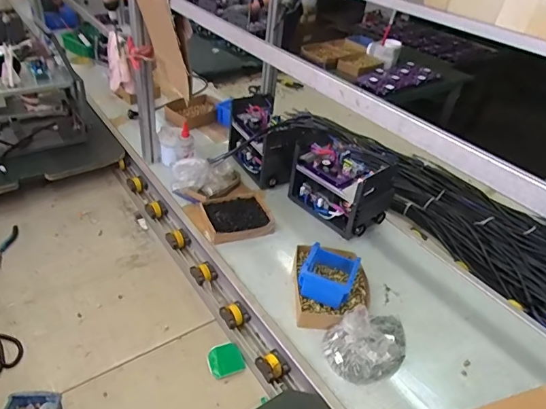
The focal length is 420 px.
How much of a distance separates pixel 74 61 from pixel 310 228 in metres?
1.415

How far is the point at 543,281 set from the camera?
123.8 cm

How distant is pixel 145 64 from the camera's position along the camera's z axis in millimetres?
1112

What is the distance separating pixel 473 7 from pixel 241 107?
698 millimetres

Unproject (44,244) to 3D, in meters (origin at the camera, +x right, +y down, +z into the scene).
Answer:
(-0.634, 0.110, 1.136)

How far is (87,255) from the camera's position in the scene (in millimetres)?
1121

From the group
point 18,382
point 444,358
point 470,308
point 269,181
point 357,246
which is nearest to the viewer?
point 18,382

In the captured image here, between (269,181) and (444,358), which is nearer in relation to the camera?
(444,358)

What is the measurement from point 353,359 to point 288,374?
141 millimetres

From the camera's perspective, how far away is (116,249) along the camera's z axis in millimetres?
1148

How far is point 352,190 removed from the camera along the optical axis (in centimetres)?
113.5

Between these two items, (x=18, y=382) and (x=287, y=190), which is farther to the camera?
(x=287, y=190)

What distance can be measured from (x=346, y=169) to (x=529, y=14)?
514 millimetres

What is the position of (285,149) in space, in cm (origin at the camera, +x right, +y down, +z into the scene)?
(3.5, -16.5, 128.5)

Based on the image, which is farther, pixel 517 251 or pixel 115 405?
pixel 517 251

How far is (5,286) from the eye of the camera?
989 mm

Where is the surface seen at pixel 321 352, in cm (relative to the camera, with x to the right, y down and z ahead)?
(9.7, 30.1, 87.1)

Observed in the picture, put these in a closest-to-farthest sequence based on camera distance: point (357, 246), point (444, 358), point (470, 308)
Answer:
point (444, 358), point (470, 308), point (357, 246)

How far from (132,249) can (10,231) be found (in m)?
0.346

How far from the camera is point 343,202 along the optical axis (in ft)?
3.879

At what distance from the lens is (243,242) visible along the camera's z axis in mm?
1104

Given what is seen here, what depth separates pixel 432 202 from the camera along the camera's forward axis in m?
1.468

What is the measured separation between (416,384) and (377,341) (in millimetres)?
105
